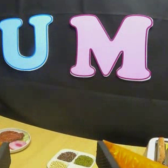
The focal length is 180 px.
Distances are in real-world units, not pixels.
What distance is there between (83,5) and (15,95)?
2.155 feet

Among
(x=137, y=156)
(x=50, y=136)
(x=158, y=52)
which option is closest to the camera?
(x=137, y=156)

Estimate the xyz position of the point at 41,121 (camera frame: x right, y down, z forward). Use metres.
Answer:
(-0.227, 0.240, 0.942)

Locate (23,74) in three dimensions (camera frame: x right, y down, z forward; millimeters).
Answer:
(-317, -54, 884)

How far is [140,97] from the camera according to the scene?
733 millimetres

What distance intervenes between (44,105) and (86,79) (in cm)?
28.8

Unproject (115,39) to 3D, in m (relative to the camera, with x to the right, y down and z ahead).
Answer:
(0.131, -0.201, 0.688)

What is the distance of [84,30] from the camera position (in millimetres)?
712

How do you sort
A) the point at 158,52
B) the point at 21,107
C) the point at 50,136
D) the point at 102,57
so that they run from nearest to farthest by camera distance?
1. the point at 158,52
2. the point at 102,57
3. the point at 50,136
4. the point at 21,107

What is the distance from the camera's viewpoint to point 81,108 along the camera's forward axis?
83.7cm

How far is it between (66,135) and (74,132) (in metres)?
0.06

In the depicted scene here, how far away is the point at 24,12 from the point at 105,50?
449 mm

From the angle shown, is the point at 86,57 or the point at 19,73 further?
the point at 19,73

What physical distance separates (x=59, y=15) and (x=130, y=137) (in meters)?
0.73

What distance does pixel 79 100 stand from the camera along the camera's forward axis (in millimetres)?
828

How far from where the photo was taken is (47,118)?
36.40 inches

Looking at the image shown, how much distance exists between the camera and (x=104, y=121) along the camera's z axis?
821 mm

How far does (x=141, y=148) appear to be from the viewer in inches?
28.99

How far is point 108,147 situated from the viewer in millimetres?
137

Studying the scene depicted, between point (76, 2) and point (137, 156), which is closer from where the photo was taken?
point (137, 156)

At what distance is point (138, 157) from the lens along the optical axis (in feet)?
0.38

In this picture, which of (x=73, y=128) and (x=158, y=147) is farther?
(x=73, y=128)

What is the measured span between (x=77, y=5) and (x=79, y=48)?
0.721ft
